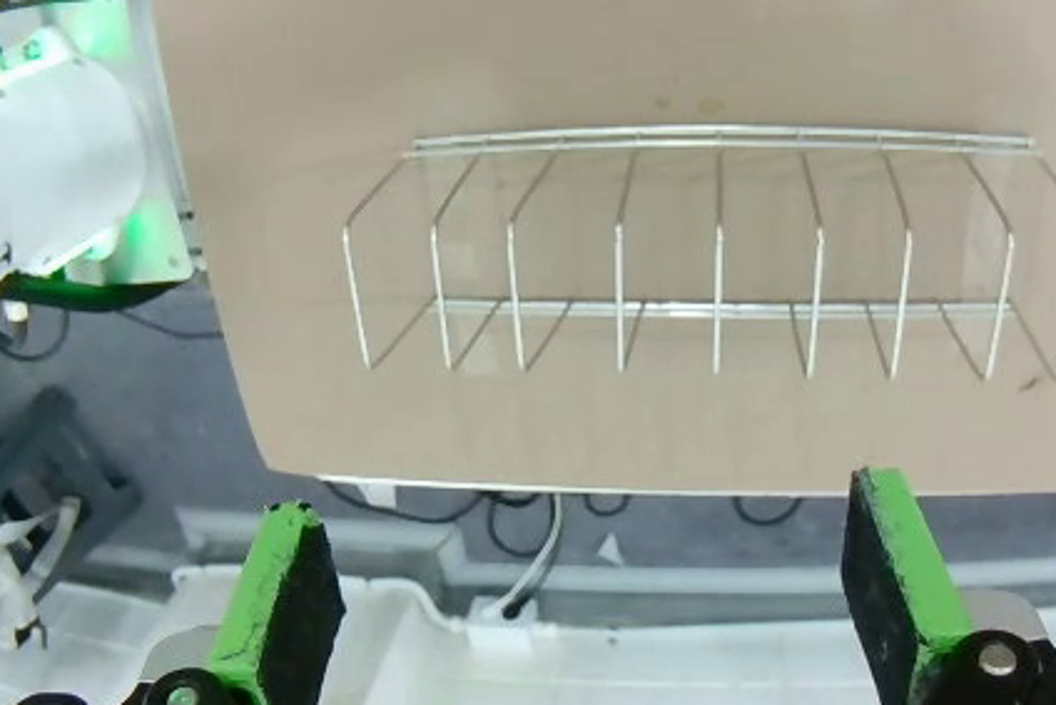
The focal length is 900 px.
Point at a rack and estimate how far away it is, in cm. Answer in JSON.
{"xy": [850, 193], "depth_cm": 41.4}
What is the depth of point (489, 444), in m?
0.50
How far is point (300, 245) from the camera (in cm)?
47.0
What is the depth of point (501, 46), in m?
0.41
